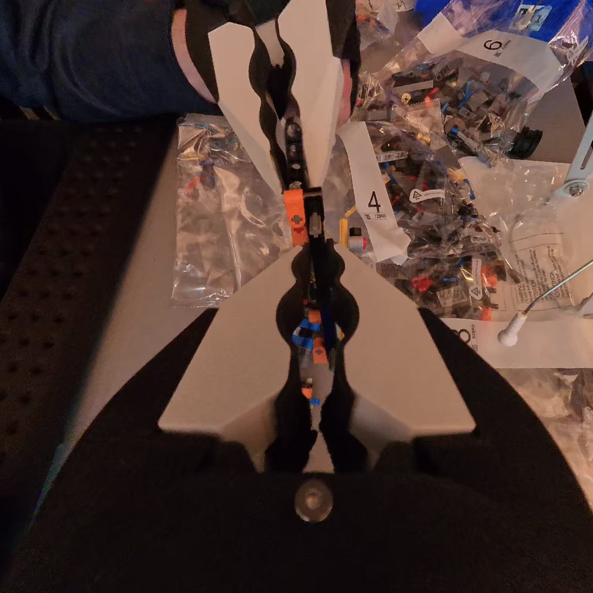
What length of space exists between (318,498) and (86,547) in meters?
0.033

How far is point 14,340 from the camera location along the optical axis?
296mm

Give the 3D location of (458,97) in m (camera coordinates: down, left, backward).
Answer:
(-0.239, -0.196, -0.359)

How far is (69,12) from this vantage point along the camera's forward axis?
12.26 inches

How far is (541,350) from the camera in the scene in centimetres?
26.1

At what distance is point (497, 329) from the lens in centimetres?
27.7

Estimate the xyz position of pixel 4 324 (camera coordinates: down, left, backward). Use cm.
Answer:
(2.3, 25.2, -30.2)

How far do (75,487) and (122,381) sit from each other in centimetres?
27.0

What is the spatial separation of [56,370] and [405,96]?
459 mm

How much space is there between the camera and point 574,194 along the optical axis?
30.8 cm

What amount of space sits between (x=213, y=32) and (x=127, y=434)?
0.631 ft

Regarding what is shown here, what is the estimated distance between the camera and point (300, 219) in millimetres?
133

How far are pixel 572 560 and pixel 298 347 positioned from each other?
0.758ft

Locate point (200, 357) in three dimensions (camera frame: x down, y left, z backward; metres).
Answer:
(0.014, 0.023, -0.081)

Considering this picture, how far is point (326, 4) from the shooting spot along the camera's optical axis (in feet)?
0.471

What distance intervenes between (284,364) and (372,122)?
1.118 ft

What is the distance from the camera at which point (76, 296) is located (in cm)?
30.3

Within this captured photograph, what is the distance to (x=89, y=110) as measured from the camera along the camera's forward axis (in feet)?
1.188
